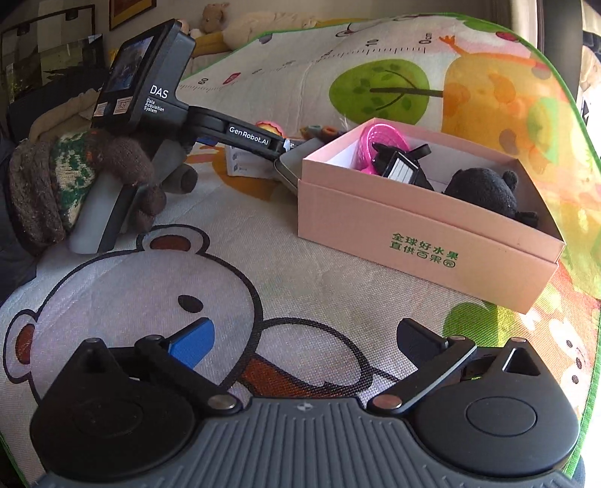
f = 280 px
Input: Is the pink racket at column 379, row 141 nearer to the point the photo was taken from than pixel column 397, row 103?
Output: Yes
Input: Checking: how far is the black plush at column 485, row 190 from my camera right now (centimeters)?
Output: Around 18.4 cm
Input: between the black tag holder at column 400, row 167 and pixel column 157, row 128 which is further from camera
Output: The black tag holder at column 400, row 167
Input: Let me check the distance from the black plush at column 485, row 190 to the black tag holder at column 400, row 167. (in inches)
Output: Around 4.7 in
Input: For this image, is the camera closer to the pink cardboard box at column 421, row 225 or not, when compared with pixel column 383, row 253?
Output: Yes
